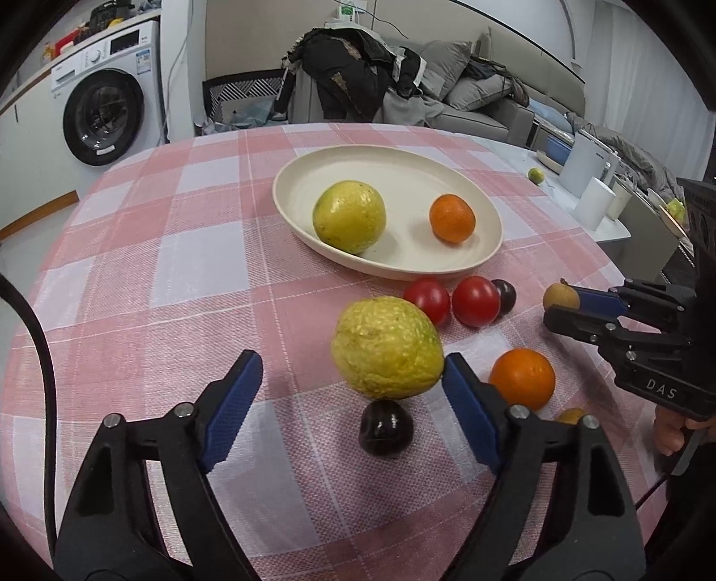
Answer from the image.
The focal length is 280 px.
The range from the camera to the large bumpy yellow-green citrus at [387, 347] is 10.1 centimeters.
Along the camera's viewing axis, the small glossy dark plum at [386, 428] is 10.1 centimeters out.
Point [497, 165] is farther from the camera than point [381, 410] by 28.6 centimeters.
